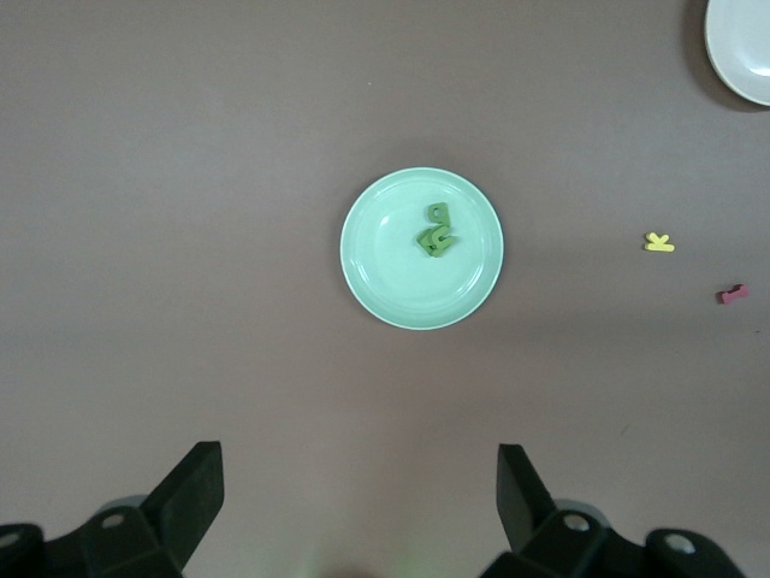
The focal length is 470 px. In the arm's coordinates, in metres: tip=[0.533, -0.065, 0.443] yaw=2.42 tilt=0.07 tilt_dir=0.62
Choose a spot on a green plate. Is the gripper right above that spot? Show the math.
Green plate: at (407, 288)
Where the gripper would land: (386, 288)
Gap right in the image: about 0.027 m
Gap up in the image: about 0.000 m
Image right, in the arm's axes = (cos(yaw), sin(yaw)) = (cos(2.42), sin(2.42)) = (-0.751, 0.661)
Image up, in the arm's axes = (-sin(yaw), cos(yaw)) = (-0.661, -0.751)
Move = gap right * image right + gap up * image up = 0.027 * (-0.751, 0.661) + 0.000 * (-0.661, -0.751) = (-0.020, 0.018) m
Goal = tip + move = (0.533, -0.065) + (-0.020, 0.018) = (0.513, -0.047) m
Distance to move = sqrt((-0.020)^2 + 0.018^2) = 0.027 m
Lined up (within 0.02 m)? 0.027 >= 0.02, so no
